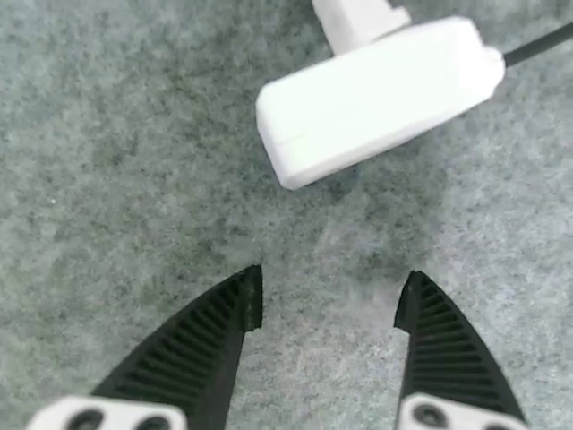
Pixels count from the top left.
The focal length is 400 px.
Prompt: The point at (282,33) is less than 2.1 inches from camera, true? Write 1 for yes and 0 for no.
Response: 0

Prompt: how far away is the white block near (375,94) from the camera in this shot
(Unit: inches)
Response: About 3.2 inches.

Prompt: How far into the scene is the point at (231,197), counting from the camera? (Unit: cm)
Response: About 12.1 centimeters.

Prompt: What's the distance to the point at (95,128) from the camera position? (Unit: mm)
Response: About 115 millimeters.

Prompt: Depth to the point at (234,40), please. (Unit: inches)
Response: About 4.3 inches.

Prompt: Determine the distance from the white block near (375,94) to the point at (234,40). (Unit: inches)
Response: About 1.9 inches.

